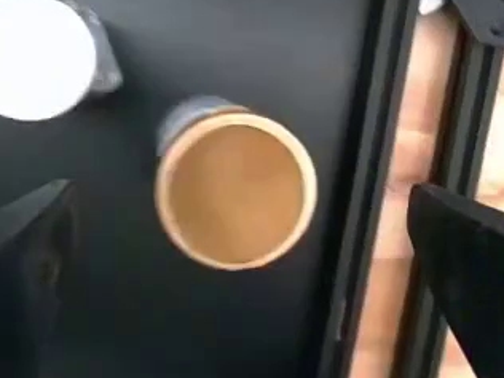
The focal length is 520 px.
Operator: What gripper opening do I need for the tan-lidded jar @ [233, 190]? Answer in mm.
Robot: roughly 60 millimeters
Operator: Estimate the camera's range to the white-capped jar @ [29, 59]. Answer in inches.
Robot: roughly 7 inches
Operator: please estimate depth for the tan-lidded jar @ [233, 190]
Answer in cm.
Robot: roughly 19 centimeters
